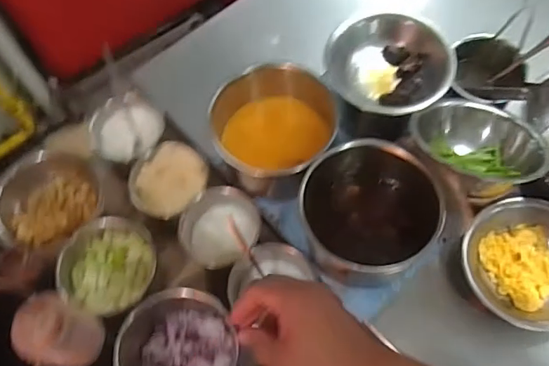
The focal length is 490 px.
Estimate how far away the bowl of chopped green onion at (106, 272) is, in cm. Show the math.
Edge pixels: (56, 265), (156, 265)
Real size ≈ 15.1 cm
Size in pixels = 156 − 56 = 100 px
Distance = focal length × real size / size in pixels = 490 × 15.1 / 100 = 74.0 cm
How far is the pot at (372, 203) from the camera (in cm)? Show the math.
Edge pixels: (299, 212), (446, 212)
Real size ≈ 19.5 cm
Size in pixels = 446 − 299 = 147 px
Distance = focal length × real size / size in pixels = 490 × 19.5 / 147 = 65.0 cm
